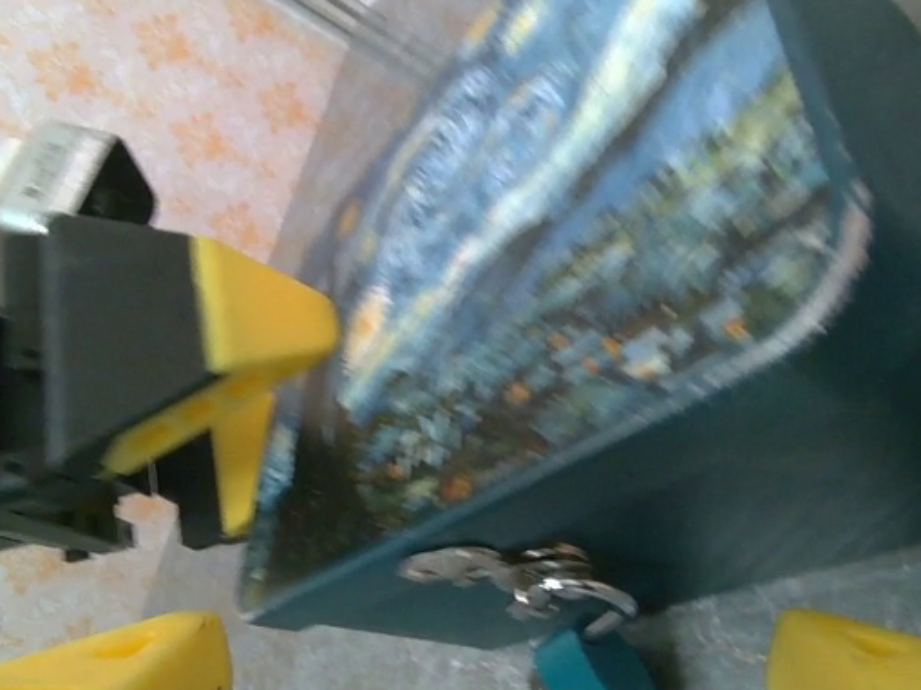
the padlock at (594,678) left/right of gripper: Right
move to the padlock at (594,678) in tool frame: Right 2.0 cm; down 4.7 cm; forward 3.5 cm
